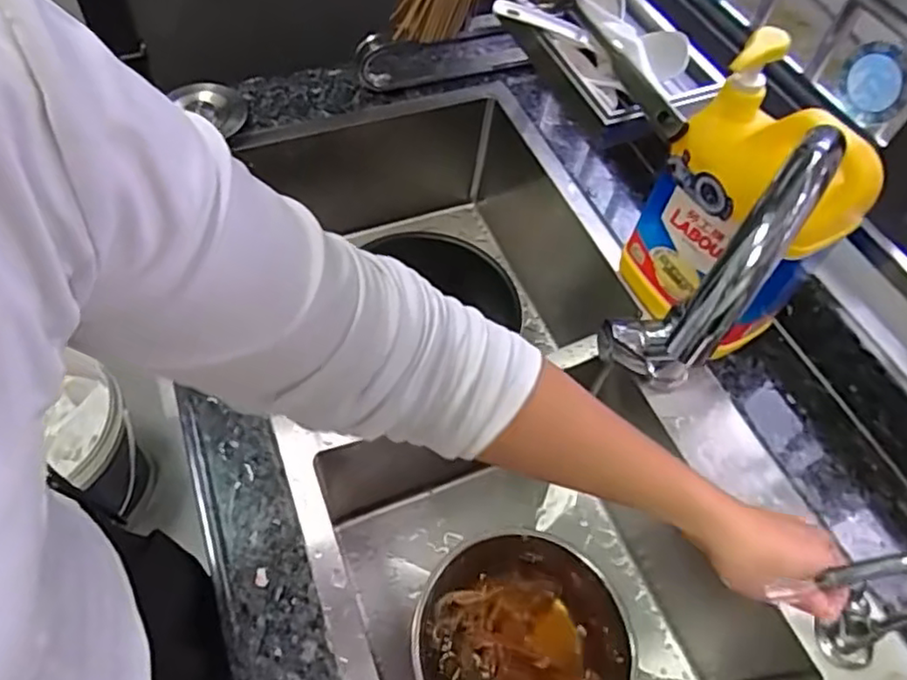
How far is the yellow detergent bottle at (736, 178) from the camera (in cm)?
57.1
